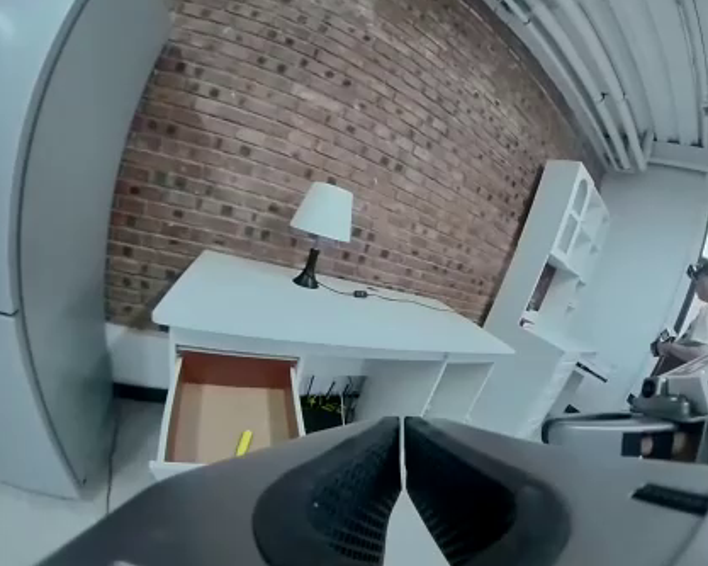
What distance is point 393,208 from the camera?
1226 millimetres

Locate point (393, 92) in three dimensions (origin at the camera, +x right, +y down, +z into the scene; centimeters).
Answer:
(15.3, -88.8, 102.6)

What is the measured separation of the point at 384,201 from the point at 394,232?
16.6cm

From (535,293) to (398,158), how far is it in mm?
1608

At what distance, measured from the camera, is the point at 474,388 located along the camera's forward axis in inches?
41.19

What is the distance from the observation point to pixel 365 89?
0.986 meters

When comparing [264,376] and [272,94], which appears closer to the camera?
[264,376]

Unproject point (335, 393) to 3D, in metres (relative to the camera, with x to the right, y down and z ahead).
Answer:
(-0.113, 0.601, 1.335)

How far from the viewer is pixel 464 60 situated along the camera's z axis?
1058 millimetres

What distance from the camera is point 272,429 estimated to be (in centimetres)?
61.3

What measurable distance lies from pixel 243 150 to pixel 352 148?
1.480 feet

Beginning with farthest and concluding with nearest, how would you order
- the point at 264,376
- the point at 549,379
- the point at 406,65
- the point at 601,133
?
the point at 601,133 → the point at 549,379 → the point at 406,65 → the point at 264,376

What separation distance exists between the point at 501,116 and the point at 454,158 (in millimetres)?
499

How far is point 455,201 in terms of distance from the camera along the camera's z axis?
134.0 centimetres

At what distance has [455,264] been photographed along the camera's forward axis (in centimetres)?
148.6

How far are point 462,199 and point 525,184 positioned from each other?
62.9 cm

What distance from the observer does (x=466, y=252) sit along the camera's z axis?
1486 mm

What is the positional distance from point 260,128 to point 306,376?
112.7 centimetres

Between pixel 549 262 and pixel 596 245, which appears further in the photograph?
pixel 596 245

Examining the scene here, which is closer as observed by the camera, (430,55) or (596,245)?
(430,55)

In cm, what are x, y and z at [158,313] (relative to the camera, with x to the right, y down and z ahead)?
(-40.4, 5.9, 47.4)

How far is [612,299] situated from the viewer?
157.5cm

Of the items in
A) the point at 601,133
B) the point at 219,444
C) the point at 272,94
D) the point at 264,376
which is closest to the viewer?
the point at 219,444
